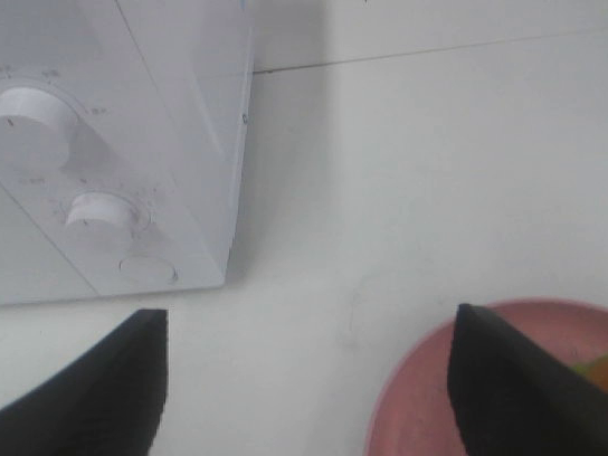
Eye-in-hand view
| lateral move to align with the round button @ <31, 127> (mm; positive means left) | 120 |
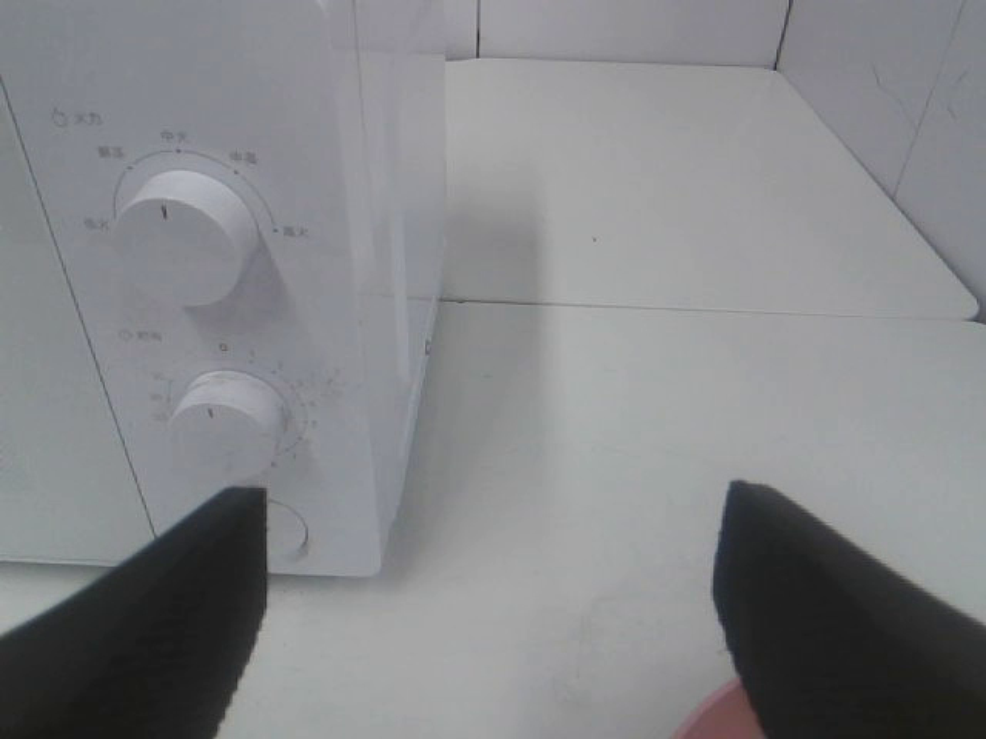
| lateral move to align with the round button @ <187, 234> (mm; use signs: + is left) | 85 |
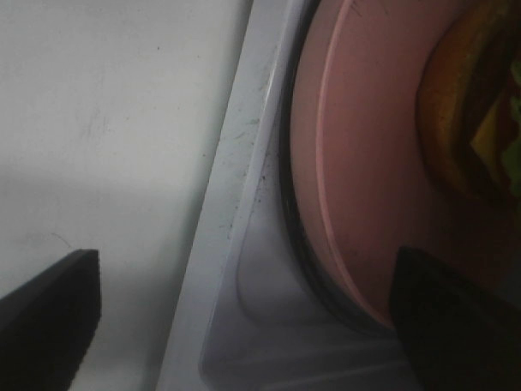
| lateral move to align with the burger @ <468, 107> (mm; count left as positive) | -104 |
